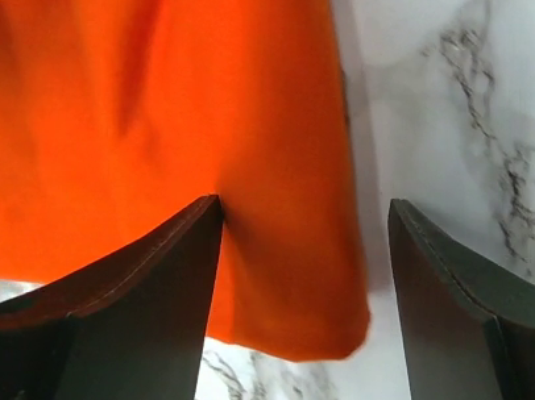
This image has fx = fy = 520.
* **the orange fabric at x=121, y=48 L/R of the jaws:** Left.
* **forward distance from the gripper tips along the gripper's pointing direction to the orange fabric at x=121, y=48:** 1.4 inches.
